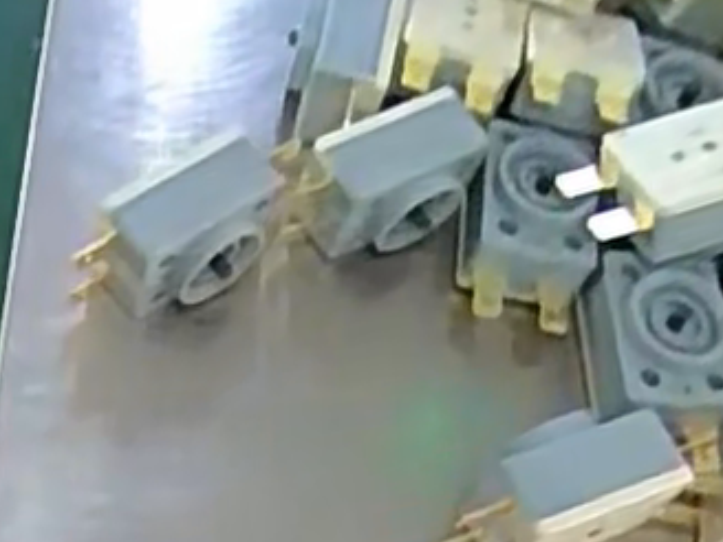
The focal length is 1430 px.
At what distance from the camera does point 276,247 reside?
32.2 cm

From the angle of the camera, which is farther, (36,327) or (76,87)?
(76,87)

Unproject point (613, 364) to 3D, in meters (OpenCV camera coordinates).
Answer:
(0.053, 0.021, 0.320)

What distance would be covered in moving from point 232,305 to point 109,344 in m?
0.030

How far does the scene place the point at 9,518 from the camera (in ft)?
0.899

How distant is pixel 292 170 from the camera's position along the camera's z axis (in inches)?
12.63

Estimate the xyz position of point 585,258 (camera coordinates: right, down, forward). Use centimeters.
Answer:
(4.8, -0.2, 32.9)

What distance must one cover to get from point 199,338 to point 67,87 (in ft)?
0.235

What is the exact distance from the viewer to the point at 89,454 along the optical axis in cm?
29.3

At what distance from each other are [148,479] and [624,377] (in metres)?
0.104

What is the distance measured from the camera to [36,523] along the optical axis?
27.8 centimetres

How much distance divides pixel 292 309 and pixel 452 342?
0.126ft

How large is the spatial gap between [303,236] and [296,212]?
1.3cm

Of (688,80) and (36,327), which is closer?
(36,327)

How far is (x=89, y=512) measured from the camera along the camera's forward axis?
0.285 meters

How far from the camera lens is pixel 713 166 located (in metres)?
0.325

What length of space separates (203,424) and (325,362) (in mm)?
35

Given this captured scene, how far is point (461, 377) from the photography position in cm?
33.4

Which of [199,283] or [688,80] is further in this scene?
[688,80]

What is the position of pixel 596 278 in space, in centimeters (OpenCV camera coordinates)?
(5.1, 0.2, 32.9)

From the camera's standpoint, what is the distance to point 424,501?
1.023 ft
